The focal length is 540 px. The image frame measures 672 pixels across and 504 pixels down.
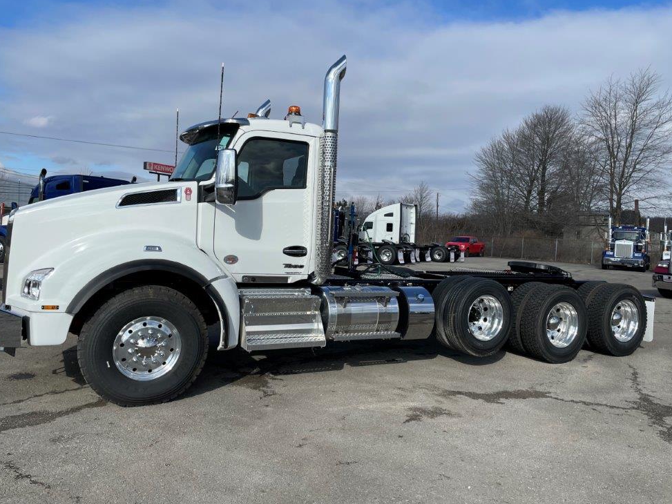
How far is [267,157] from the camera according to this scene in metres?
5.85

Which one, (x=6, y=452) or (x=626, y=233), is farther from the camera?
(x=626, y=233)

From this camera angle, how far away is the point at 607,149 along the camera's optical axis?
142 ft

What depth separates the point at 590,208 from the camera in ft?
148

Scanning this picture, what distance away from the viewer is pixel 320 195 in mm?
6052

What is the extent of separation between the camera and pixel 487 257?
145 feet

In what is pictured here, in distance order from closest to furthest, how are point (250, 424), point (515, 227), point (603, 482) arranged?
point (603, 482) < point (250, 424) < point (515, 227)

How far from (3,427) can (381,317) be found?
379 centimetres

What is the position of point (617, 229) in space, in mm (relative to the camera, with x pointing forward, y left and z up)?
(32359, -17051, 1359)

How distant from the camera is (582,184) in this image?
151 feet

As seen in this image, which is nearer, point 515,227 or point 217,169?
point 217,169

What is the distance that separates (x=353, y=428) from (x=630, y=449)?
232cm

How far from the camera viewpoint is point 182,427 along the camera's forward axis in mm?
4561

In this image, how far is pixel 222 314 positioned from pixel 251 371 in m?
1.33

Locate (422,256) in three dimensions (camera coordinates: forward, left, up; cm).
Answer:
(2795, -451, -23)

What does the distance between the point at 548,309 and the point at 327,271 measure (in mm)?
3061

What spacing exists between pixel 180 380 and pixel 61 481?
5.19 ft

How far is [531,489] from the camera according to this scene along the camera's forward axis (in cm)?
370

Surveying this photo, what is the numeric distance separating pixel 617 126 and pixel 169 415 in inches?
1821

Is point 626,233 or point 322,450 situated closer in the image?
point 322,450

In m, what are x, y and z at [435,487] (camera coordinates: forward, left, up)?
(3.67, -0.68, -1.61)

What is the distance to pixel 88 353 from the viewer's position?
4759 millimetres

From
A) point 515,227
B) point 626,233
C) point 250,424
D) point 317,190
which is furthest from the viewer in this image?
point 515,227
